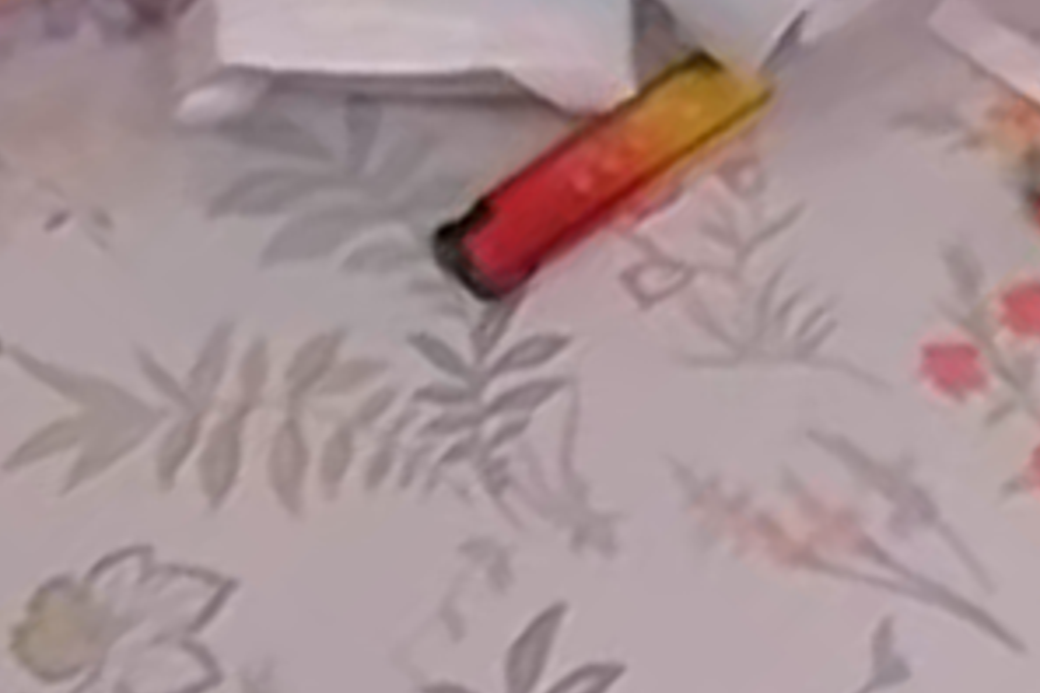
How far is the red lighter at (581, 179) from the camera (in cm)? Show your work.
Edges: (452, 276), (730, 70)
Actual size ≈ 7.4 cm
Size in pixels = √((730 − 452)² + (276 − 70)²) = 346 px
Focal length ≈ 2670 px
Distance = focal length × actual size / size in pixels = 2670 × 7.4 / 346 = 57.1 cm
